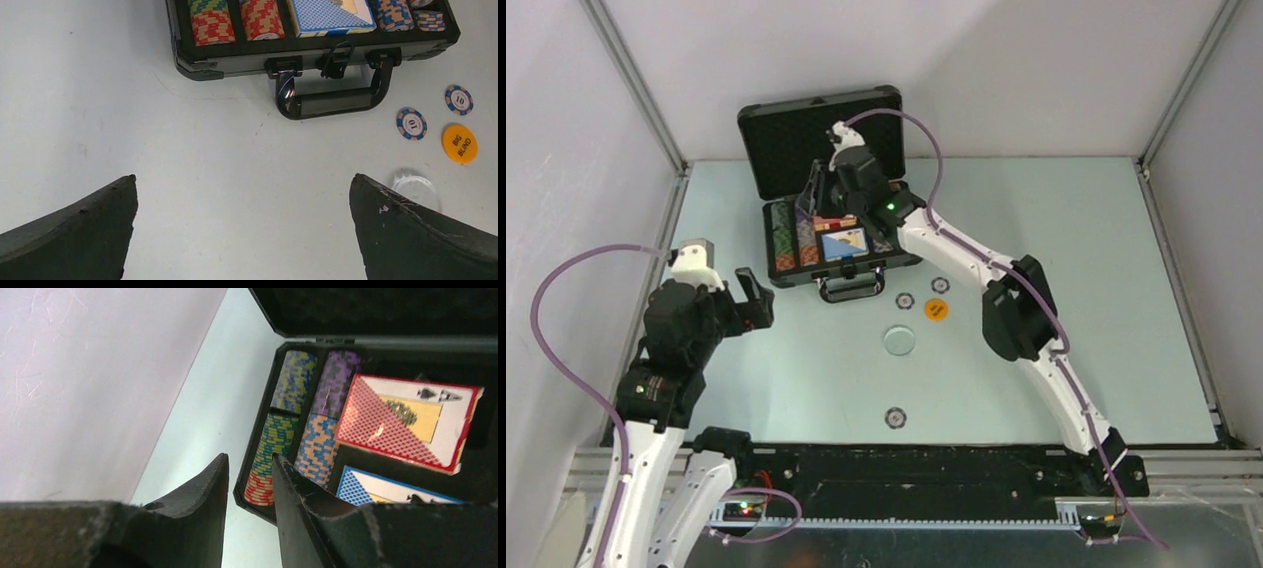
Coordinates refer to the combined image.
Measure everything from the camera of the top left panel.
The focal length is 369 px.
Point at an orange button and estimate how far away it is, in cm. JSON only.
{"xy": [460, 142], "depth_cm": 45.2}
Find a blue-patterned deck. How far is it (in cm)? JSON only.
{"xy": [327, 5], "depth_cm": 38.5}
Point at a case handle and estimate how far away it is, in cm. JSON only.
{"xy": [325, 97], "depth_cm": 40.1}
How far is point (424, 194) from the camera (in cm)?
41.9
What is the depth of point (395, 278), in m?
0.103
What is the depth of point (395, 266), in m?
0.103
